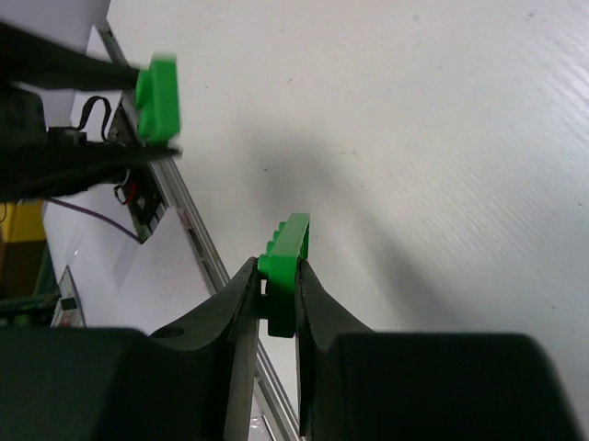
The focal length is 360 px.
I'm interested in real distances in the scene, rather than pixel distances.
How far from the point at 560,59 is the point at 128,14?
599mm

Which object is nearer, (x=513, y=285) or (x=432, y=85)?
(x=513, y=285)

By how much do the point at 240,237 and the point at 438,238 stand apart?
8.49 inches

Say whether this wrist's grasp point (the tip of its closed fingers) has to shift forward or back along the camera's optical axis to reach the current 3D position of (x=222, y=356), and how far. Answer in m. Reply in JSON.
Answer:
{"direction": "back", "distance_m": 0.087}

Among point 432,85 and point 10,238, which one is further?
point 10,238

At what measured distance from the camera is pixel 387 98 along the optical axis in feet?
0.86

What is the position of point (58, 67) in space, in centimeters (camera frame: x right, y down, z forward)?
(-10.7, -7.2, 16.1)

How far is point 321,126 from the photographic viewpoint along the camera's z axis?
1.001ft

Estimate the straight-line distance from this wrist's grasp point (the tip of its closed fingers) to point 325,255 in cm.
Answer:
16.4

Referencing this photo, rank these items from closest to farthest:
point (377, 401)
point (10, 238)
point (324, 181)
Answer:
point (377, 401)
point (324, 181)
point (10, 238)

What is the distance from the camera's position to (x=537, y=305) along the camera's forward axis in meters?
0.20

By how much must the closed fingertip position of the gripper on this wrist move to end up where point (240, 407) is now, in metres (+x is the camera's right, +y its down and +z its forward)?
(-0.006, 0.025, -0.067)

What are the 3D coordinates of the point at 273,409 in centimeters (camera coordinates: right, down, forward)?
(-2.2, 19.0, 37.0)

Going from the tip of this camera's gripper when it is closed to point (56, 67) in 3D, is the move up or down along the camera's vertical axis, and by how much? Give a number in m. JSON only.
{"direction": "up", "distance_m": 0.088}

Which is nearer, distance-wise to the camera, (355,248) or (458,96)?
(458,96)

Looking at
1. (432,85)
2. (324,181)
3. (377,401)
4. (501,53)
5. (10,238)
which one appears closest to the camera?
(377,401)

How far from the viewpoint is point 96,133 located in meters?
0.66

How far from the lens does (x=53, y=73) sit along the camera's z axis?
166 millimetres

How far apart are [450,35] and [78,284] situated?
886 millimetres

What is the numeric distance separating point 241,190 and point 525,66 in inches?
10.54

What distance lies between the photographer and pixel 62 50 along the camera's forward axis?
16.2cm

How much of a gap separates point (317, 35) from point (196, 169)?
0.22 metres

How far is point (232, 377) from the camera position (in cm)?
7.1

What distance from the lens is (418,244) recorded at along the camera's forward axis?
0.825 ft

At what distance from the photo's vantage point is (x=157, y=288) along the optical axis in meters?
0.53

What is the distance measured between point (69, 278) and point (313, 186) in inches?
31.36

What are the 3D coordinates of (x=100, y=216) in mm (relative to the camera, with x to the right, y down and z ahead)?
(-368, -18, 679)
